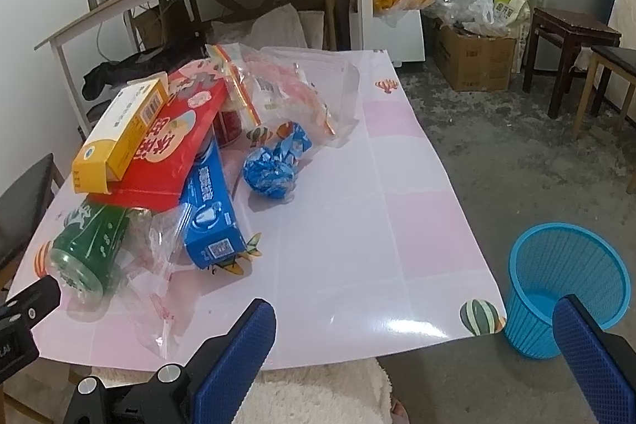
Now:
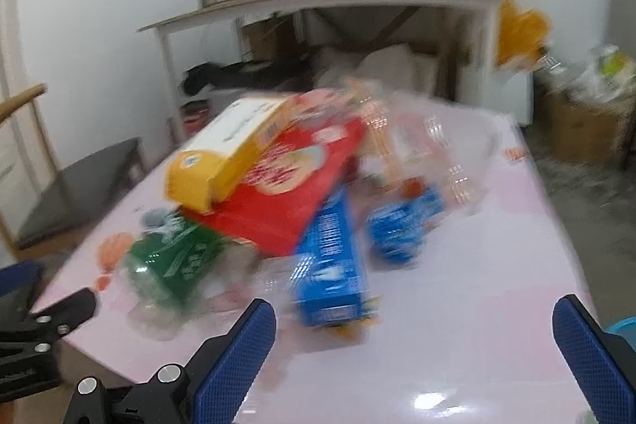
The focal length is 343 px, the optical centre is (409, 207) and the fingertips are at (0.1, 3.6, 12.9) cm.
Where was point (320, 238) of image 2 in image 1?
[198, 189]
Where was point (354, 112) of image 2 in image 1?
[219, 74]
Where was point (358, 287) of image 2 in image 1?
[230, 222]
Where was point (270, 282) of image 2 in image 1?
[162, 236]
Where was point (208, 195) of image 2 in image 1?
[106, 177]
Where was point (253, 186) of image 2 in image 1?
[141, 160]
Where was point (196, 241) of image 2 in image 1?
[105, 222]
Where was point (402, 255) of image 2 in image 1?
[278, 191]
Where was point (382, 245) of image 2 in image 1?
[257, 185]
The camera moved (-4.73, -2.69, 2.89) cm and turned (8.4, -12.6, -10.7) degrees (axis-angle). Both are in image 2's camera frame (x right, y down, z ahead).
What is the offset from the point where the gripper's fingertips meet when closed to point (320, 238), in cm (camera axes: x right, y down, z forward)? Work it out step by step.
In image 1: (198, 189)
Lens distortion: too large to triangulate
Depth by eye: about 25.1 cm
Right of the camera: about -6.7 cm
Down from the camera: about 2.3 cm
Offset = (right, down, depth) - fingertips = (-6.7, 2.3, 25.1) - (0.1, 3.6, 12.9) = (-6.8, -1.3, 12.2) cm
Between the fingers? no
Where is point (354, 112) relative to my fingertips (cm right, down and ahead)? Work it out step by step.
In image 1: (219, 74)
Lens distortion: too large to triangulate
Depth by eye: about 32.9 cm
Right of the camera: about -5.5 cm
Down from the camera: about -9.4 cm
Offset = (right, down, depth) - fingertips = (-5.5, -9.4, 32.9) - (0.1, 3.6, 12.9) = (-5.6, -13.0, 20.0) cm
Between the fingers? no
